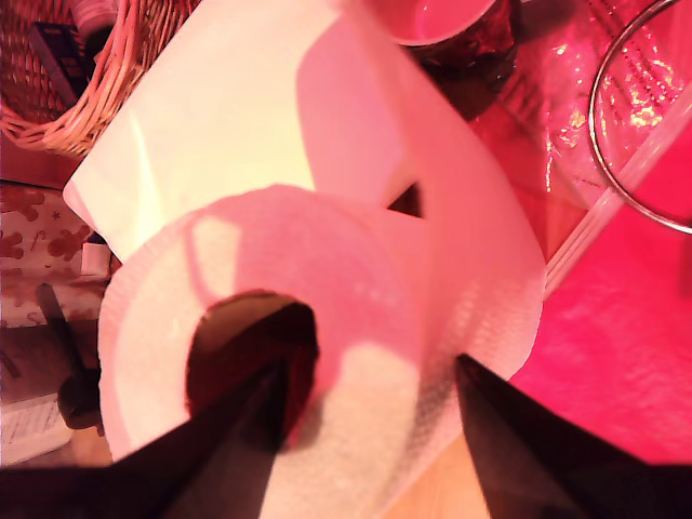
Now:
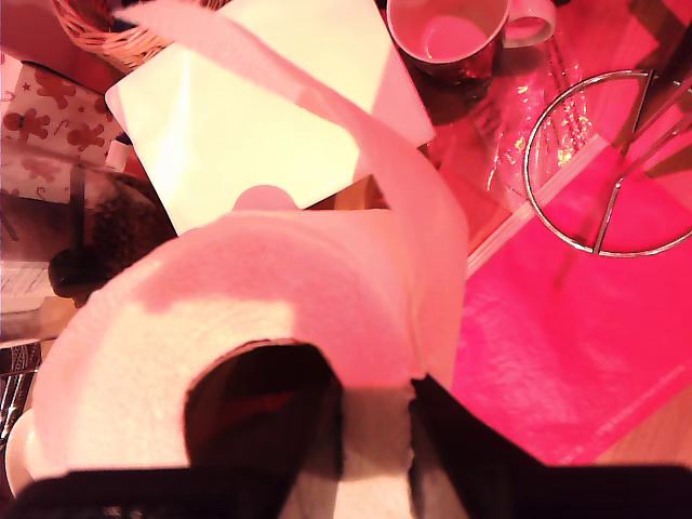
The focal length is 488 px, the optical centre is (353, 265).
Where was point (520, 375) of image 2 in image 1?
[661, 429]
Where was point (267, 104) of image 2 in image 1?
[242, 156]
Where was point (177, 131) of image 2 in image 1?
[150, 215]
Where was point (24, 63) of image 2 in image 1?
out of view
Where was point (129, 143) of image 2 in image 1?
[102, 241]
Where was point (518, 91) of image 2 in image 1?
[555, 53]
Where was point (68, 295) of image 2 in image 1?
[84, 426]
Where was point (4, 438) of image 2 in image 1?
out of view
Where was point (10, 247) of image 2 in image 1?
[12, 386]
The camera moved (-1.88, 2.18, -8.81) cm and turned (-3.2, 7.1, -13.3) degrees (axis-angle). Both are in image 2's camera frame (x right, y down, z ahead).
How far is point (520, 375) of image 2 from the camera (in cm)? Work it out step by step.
Same point in image 1: (661, 429)
Lens distortion: small
Corrected for the turn = (661, 429) rotated by (3.2, -7.1, 13.3) degrees = (540, 445)
Parallax in y = 445 - 375 = 70 px
Pixels from centre = 445 - 265 = 180 px
Depth = (focal length × move down - pixels from centre × move ahead) / parallax = (488 × 2.18 - 180 × (-8.81)) / 70 = (1063.84 - (-1585.8)) / 70 = 2649.64 / 70 = 37.9 cm
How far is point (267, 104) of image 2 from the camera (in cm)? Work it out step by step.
Same point in image 1: (242, 156)
Lens distortion: small
Corrected for the turn = (242, 156) rotated by (3.2, -7.1, 13.3) degrees = (208, 92)
Parallax in x = 208 - 267 = -59 px
Pixels from centre = 208 - 353 = -145 px
Depth = (focal length × move right - pixels from centre × move ahead) / parallax = (488 × (-1.88) - (-145) × (-8.81)) / (-59) = (-917.44 - 1277.45) / (-59) = -2194.89 / (-59) = 37.2 cm
